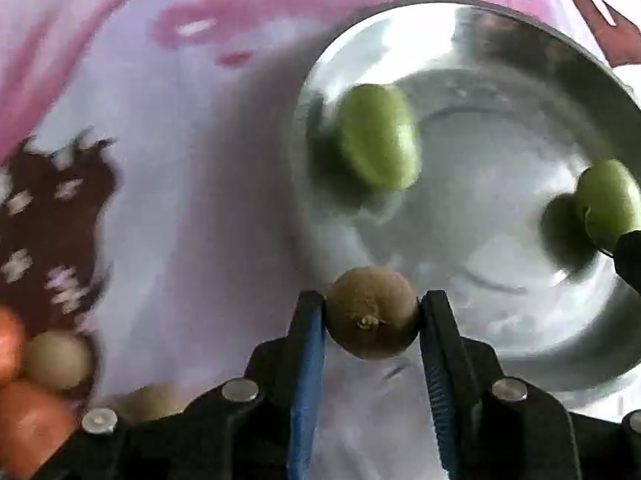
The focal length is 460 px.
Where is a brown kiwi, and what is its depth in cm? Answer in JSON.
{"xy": [371, 309], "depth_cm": 11.4}
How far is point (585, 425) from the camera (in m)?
0.07
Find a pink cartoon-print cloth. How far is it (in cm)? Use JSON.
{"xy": [60, 141], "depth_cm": 19.5}
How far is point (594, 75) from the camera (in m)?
0.28
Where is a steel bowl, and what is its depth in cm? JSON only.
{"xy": [513, 108], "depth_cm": 27.8}
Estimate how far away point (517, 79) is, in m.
0.29
